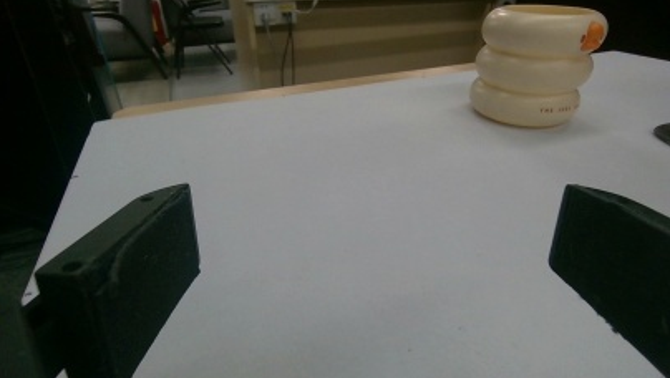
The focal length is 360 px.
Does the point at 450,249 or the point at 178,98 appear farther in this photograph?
the point at 178,98

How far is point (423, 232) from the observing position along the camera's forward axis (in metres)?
0.221

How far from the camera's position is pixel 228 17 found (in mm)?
3174

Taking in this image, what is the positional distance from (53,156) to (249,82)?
0.903 metres

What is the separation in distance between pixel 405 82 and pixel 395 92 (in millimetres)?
45

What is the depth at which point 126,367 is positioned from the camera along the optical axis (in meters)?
0.064

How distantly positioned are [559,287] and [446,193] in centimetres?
9.6

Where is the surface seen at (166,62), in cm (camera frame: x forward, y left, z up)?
(338.2, 158.6, 119.7)

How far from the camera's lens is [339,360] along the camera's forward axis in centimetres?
15.1

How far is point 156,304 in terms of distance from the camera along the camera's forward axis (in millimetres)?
73

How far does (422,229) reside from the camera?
0.737 feet

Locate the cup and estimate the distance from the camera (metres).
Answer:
(538,67), 0.316 metres

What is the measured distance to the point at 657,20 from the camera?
110.6 cm

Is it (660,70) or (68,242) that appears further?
(660,70)

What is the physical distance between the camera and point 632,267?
7.2 centimetres

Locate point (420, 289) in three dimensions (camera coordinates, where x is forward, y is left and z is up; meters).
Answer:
(0.184, -0.044, -0.051)

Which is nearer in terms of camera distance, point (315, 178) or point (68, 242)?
point (68, 242)

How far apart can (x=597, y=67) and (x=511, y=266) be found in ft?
1.665
